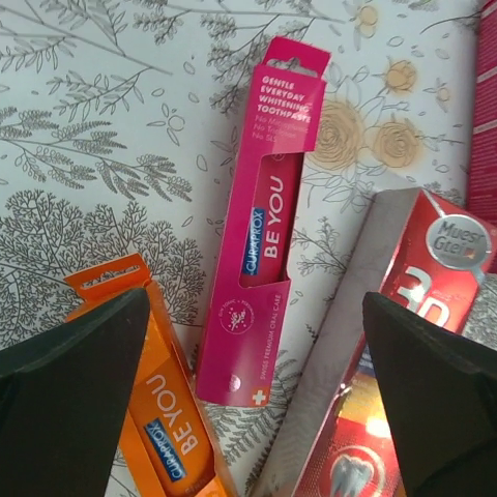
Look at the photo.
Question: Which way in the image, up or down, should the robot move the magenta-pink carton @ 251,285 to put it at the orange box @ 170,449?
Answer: down

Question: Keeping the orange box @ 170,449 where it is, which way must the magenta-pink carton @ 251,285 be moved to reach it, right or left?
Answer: left

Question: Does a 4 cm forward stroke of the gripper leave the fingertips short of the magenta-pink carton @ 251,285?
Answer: no

